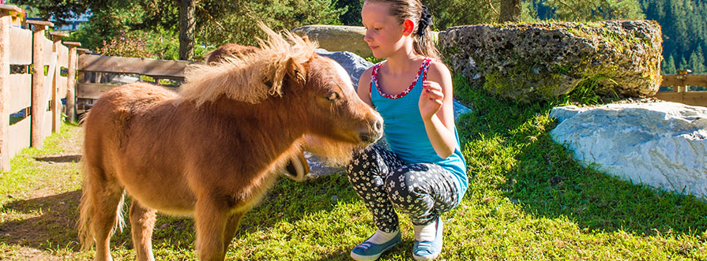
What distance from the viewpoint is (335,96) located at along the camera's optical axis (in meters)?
3.08

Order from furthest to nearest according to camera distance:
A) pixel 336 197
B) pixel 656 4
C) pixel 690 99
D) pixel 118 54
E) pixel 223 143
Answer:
pixel 656 4, pixel 118 54, pixel 690 99, pixel 336 197, pixel 223 143

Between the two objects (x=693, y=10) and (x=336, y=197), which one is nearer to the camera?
(x=336, y=197)

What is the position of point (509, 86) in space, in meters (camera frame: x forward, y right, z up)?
(6.51, 1.84, 0.53)

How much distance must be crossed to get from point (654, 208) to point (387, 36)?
2.89m

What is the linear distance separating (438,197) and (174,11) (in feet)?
69.1

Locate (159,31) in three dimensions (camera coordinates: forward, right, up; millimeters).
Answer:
(24619, -8606, 4438)

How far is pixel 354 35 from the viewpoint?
911cm

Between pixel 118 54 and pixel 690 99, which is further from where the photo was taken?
pixel 118 54

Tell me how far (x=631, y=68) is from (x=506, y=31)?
1.45 m

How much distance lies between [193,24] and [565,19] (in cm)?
1259

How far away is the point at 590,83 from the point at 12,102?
7762mm

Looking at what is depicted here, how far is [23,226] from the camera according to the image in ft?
17.4

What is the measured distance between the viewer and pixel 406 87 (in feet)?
12.3

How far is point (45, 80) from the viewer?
994 cm

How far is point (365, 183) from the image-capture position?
3.81 meters

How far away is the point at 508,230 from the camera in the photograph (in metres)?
4.45

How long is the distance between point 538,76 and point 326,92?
394cm

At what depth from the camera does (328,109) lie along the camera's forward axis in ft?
10.3

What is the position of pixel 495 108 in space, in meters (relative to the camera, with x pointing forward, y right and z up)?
(6.61, 1.71, 0.27)

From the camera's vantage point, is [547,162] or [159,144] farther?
[547,162]

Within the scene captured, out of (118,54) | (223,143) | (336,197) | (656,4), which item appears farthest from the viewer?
(656,4)

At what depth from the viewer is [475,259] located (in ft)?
13.3
